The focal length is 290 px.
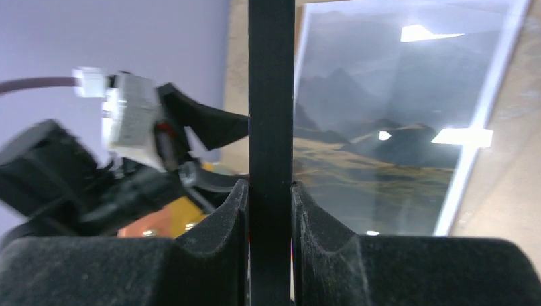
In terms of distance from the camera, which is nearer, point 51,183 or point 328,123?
point 51,183

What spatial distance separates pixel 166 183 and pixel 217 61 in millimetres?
499

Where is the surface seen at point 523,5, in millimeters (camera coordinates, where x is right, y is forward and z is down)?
(250, 282, -146)

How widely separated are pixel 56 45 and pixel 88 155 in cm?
36.5

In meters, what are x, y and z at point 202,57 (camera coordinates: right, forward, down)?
(-0.156, 0.674, -0.219)

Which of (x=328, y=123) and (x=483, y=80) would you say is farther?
(x=328, y=123)

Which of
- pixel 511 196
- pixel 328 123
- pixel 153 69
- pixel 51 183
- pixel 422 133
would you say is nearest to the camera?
pixel 51 183

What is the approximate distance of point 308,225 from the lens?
0.288 feet

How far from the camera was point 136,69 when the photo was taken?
23.11 inches

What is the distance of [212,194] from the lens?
245 millimetres

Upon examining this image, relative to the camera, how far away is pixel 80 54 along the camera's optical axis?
1.711ft

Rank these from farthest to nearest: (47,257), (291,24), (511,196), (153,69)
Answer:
(153,69), (511,196), (291,24), (47,257)

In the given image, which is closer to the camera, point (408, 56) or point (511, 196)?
point (511, 196)

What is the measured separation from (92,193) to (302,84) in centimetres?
35.6

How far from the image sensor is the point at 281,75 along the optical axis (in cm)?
12.2

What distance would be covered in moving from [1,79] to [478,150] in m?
0.680

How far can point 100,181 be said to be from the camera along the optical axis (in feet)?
0.871

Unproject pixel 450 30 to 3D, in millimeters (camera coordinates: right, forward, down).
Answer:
(207, 329, -141)

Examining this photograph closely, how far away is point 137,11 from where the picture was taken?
1.863ft

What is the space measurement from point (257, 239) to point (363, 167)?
325 millimetres

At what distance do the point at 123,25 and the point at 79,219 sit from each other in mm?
434

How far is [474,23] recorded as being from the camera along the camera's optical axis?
312 mm

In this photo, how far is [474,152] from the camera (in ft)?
1.043
